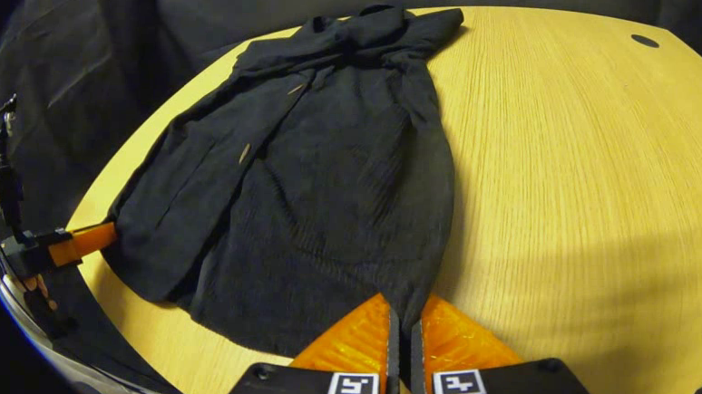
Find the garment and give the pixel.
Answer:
(329, 202)

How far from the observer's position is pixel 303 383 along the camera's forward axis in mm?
67

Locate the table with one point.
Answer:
(619, 183)

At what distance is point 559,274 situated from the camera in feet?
0.459

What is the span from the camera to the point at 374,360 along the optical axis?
0.084 metres

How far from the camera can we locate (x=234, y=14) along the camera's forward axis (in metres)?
0.712

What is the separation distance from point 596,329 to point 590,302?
0.020m

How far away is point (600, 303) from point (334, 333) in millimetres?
151

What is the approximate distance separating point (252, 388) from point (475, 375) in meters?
0.063

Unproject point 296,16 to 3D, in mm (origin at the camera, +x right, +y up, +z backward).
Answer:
(-173, 561, -682)

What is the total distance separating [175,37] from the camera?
2.815ft

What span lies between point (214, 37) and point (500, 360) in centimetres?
113.9

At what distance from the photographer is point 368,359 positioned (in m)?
0.085

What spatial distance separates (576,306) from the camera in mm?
124

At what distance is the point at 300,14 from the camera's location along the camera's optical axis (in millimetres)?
673

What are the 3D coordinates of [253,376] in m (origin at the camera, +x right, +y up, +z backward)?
(-0.031, -0.058, -0.068)

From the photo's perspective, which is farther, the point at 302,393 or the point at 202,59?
the point at 202,59

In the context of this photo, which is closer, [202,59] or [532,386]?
[532,386]
